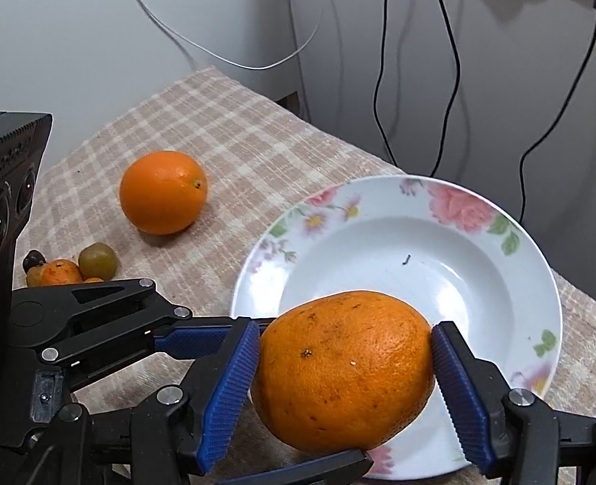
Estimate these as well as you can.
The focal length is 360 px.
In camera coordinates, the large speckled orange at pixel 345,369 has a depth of 10.0 cm.
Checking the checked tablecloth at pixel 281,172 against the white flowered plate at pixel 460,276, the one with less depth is the white flowered plate.
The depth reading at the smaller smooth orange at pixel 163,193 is 23.7 cm.
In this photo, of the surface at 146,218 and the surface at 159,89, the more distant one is the surface at 159,89.
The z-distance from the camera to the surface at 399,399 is 9.9 cm.
